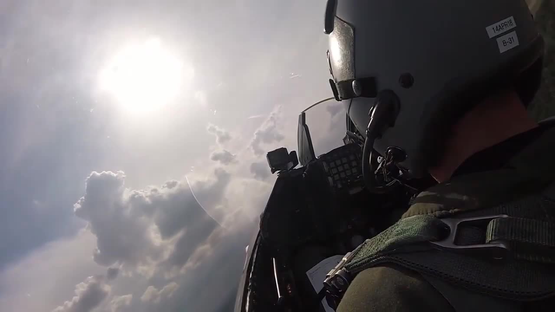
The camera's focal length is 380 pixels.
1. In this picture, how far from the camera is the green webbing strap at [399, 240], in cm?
42.5
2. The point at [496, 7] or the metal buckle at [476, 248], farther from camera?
point at [496, 7]
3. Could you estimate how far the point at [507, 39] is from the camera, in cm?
54.9
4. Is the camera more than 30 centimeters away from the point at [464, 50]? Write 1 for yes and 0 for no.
1
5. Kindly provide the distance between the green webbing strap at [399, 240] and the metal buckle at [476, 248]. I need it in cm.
7.6
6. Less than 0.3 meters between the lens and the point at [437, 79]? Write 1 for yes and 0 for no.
0
